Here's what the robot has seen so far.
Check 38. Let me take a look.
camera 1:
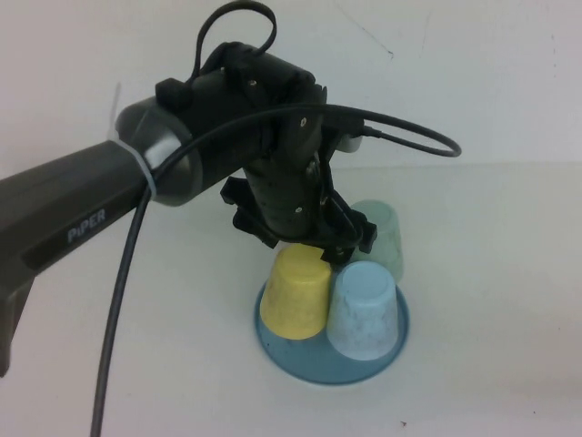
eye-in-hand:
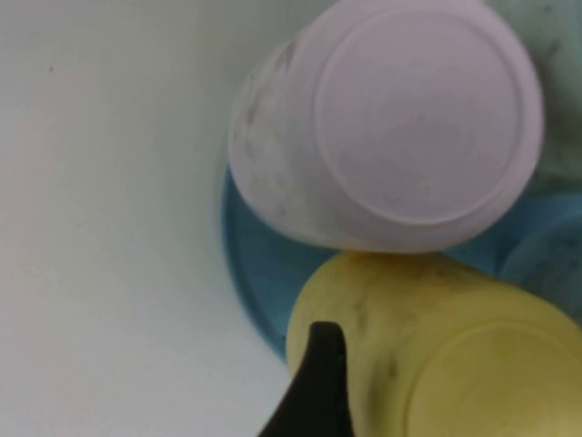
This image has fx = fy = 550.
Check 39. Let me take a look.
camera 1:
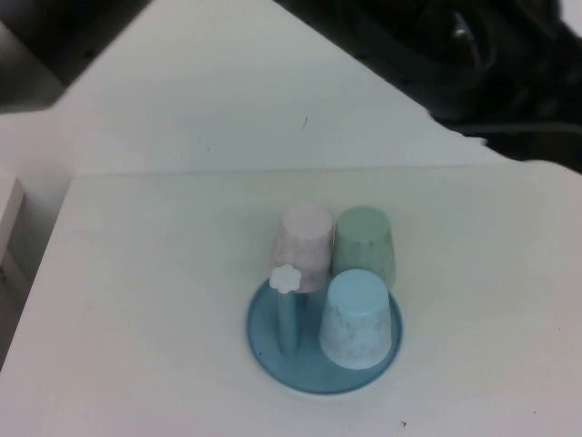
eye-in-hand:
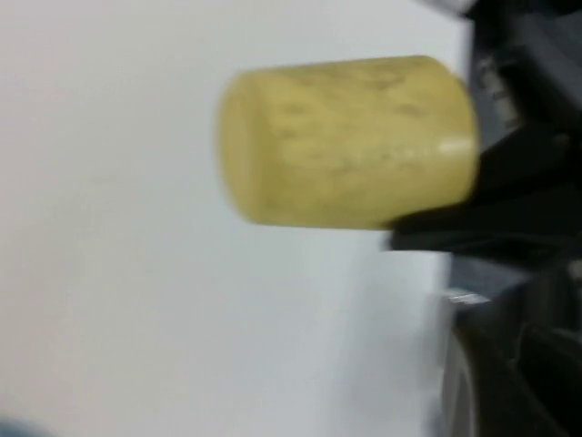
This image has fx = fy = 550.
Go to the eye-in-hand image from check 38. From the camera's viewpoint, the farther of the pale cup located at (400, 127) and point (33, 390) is point (33, 390).
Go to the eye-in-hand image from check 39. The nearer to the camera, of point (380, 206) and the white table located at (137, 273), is point (380, 206).
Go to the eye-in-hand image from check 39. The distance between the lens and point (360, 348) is 567 mm.
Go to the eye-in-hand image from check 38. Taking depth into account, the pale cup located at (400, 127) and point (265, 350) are 179 mm apart.
